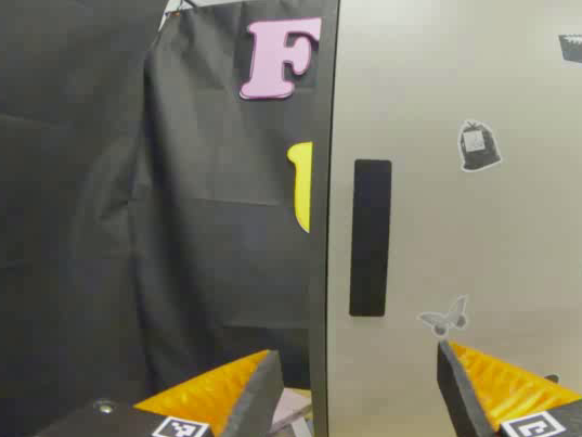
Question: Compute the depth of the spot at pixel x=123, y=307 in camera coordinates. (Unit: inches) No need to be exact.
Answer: roughly 37in

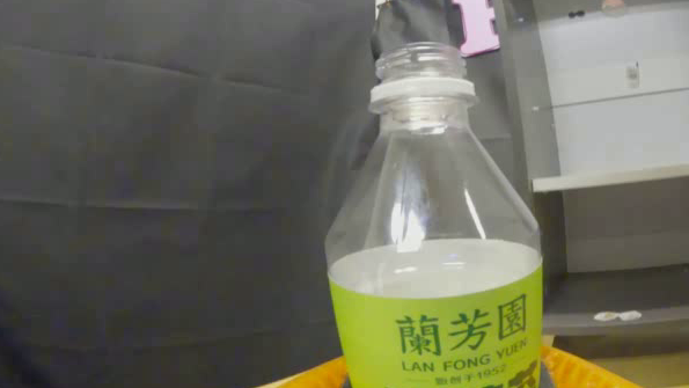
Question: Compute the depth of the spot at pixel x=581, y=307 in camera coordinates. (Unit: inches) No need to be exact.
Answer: roughly 17in

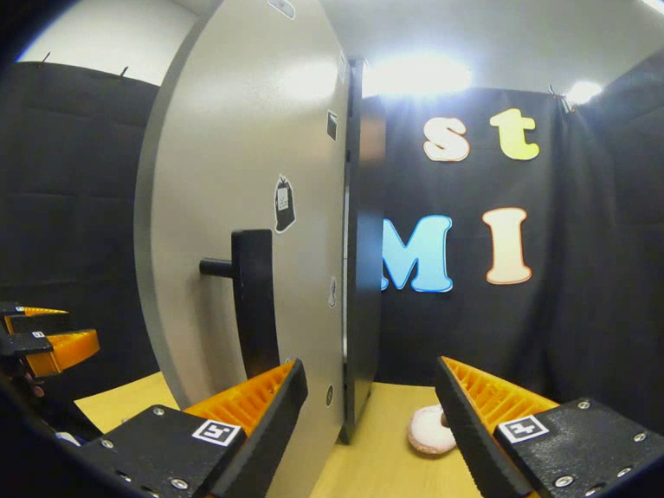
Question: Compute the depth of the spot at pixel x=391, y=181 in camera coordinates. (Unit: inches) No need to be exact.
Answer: roughly 35in

